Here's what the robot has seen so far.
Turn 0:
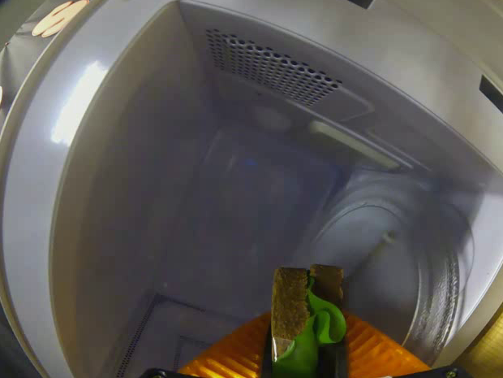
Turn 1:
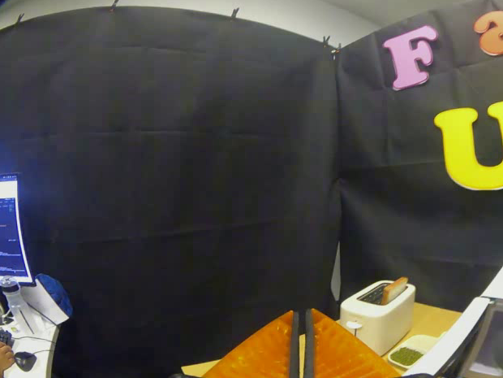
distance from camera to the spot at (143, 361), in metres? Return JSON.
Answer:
{"value_m": 0.705}
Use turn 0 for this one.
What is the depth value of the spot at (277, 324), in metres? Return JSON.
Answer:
{"value_m": 0.096}
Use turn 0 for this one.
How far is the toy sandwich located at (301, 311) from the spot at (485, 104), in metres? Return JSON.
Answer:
{"value_m": 0.133}
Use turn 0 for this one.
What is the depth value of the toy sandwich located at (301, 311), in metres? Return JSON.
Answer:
{"value_m": 0.099}
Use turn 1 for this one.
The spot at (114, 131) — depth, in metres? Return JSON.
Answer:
{"value_m": 0.774}
